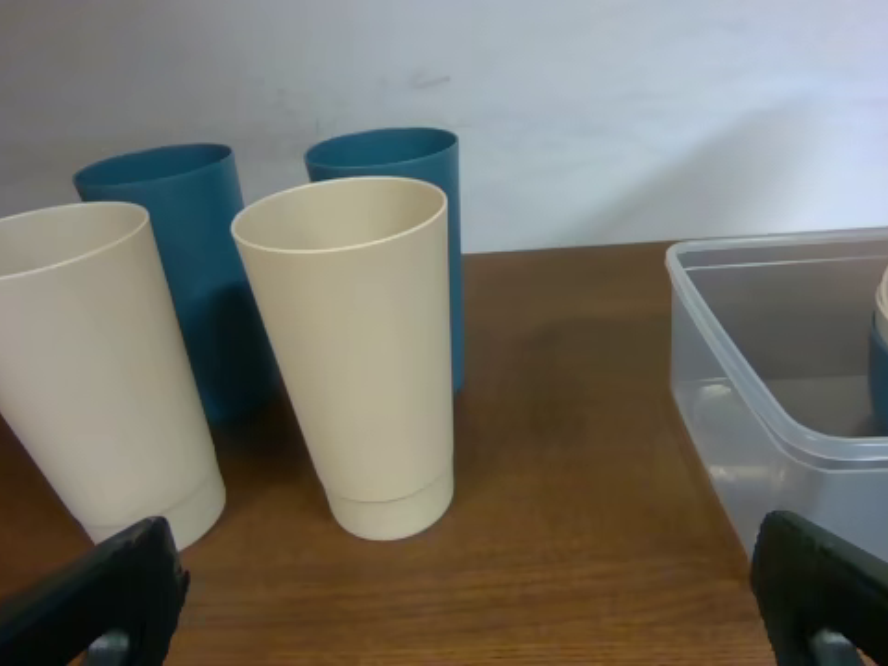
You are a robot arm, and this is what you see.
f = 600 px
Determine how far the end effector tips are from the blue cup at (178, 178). Roughly 30.4 centimetres
